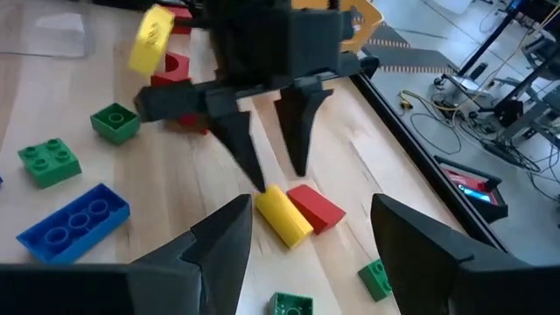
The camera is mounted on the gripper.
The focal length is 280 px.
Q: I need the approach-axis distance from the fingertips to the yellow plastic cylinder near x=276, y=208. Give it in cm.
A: Approximately 14.4 cm
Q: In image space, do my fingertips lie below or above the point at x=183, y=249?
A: Above
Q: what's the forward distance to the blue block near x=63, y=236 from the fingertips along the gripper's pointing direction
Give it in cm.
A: Approximately 7.8 cm
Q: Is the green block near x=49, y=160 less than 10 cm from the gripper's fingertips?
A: No
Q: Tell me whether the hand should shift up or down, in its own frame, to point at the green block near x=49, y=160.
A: Down
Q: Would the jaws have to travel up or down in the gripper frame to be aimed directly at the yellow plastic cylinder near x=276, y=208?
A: Down
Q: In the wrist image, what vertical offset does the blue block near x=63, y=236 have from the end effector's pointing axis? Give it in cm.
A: Down by 7.1 cm
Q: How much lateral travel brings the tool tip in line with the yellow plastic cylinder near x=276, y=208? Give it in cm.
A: Left by 1.8 cm
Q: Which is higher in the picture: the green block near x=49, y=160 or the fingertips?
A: The green block near x=49, y=160
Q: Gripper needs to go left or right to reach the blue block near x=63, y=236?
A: Left
